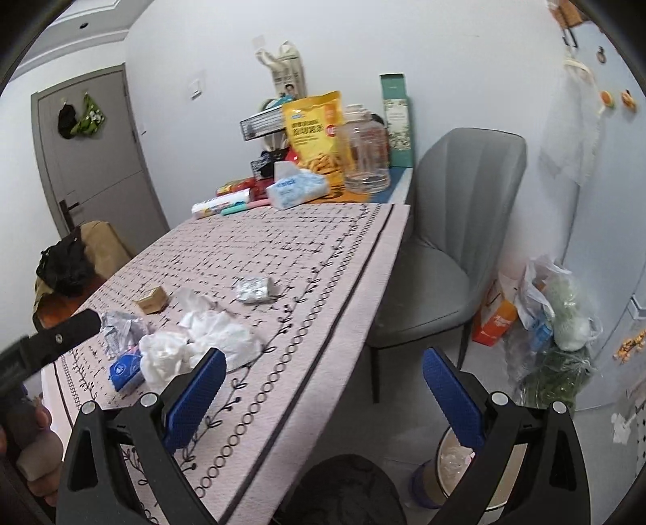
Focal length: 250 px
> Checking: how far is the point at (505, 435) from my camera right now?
roughly 0.045m
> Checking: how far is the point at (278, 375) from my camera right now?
roughly 0.214m
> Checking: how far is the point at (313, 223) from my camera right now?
roughly 0.481m
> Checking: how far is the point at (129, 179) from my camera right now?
roughly 1.384m
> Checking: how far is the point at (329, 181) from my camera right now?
roughly 0.714m
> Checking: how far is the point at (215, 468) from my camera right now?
roughly 0.141m
